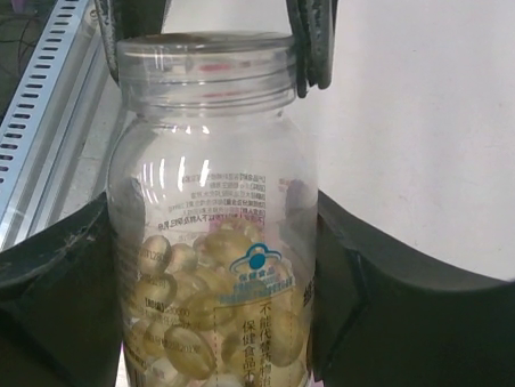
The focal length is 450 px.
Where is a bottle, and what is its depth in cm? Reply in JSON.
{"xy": [212, 183], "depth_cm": 8.9}
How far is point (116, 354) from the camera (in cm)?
11.6
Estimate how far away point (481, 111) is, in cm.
36.2
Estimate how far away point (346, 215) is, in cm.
10.9
